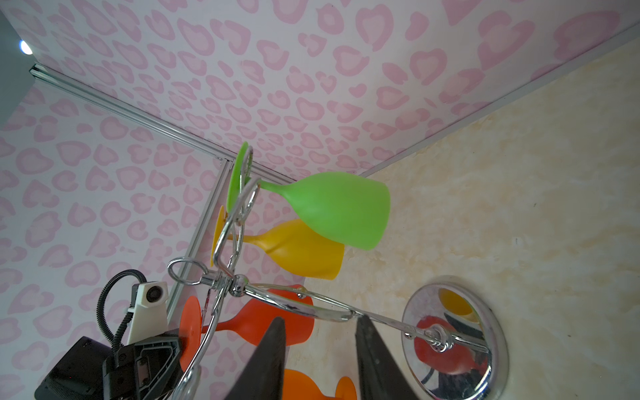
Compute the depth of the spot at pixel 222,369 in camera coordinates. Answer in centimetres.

72.6 centimeters

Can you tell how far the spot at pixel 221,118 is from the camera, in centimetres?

67.4 centimeters

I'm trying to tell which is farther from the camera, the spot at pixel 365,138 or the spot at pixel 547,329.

The spot at pixel 365,138

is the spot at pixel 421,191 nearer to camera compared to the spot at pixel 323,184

No

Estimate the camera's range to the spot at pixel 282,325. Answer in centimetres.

8.6 centimeters

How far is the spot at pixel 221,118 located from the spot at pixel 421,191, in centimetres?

58.9 centimeters

